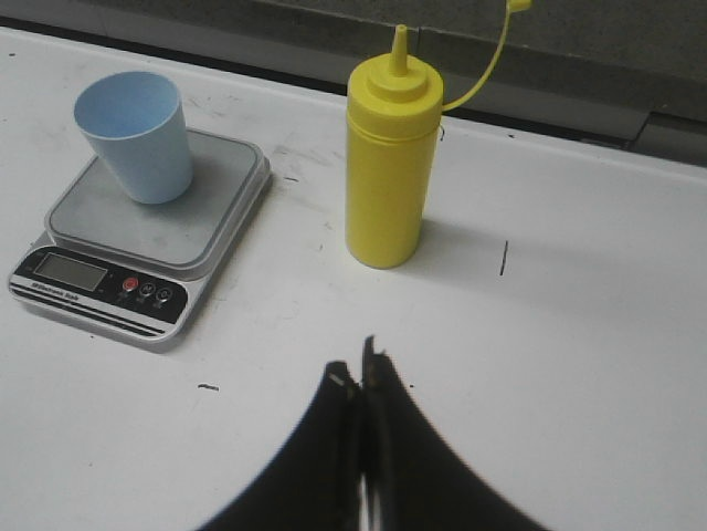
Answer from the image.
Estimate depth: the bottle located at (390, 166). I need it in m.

~0.357 m

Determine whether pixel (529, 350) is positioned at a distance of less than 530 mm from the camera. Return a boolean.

True

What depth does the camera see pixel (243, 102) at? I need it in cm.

~58.3 cm

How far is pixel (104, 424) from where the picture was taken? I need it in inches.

~14.9 in

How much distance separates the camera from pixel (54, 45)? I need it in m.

~0.638 m

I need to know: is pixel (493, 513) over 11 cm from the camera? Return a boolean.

False

